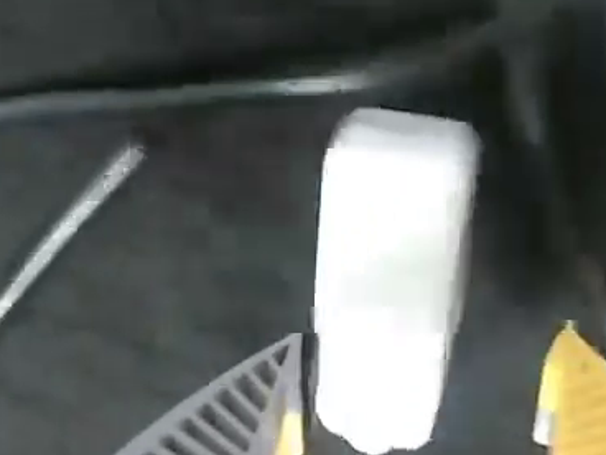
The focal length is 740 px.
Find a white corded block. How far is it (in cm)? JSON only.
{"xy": [397, 170], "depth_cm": 11.4}
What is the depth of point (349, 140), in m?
0.12
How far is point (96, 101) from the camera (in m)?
0.15
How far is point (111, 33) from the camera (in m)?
0.15
